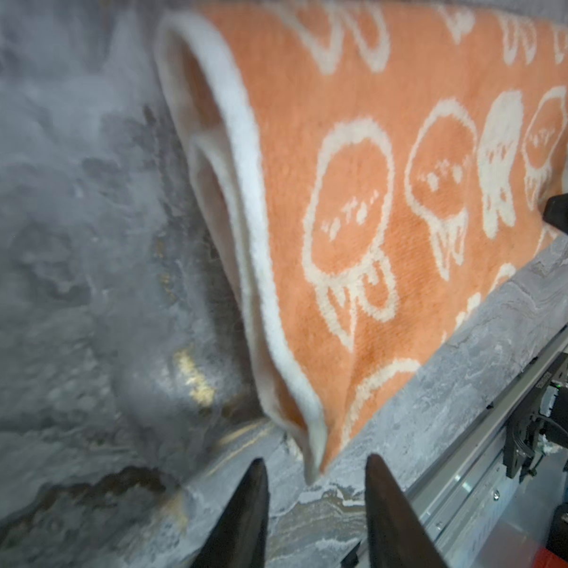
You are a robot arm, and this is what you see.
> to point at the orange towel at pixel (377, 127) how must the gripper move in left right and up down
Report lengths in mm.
right 19 millimetres, then up 86 millimetres
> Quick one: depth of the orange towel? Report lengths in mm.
about 94 millimetres
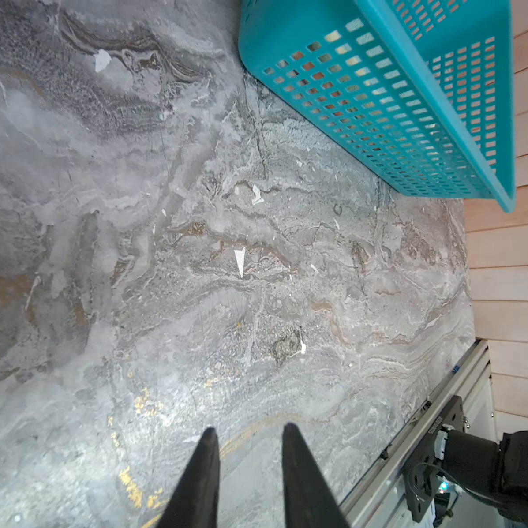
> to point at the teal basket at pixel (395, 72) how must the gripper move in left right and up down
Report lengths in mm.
right 90 millimetres, then up 109 millimetres
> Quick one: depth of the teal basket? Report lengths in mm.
about 178 millimetres
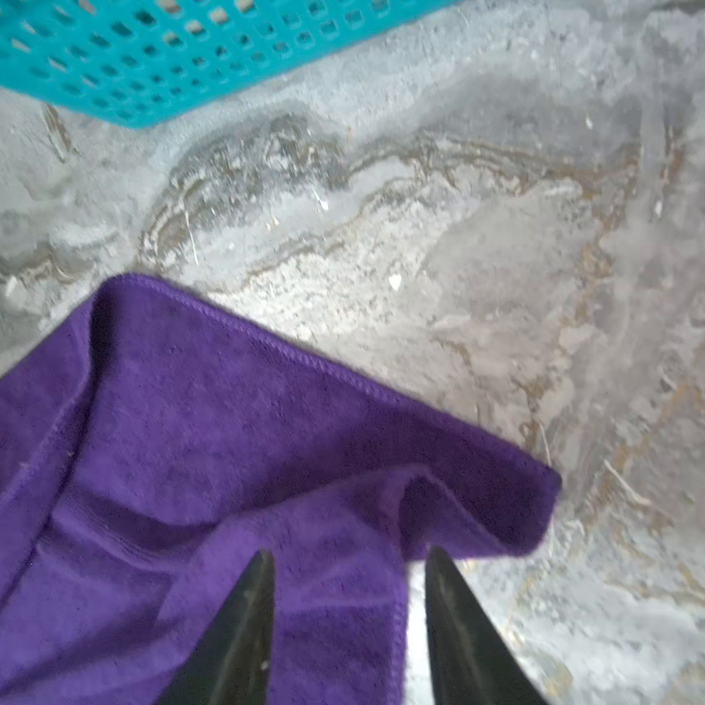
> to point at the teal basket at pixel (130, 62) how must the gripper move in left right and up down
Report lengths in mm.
left 85 millimetres, then up 112 millimetres
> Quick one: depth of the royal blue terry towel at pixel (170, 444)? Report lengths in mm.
about 188 millimetres
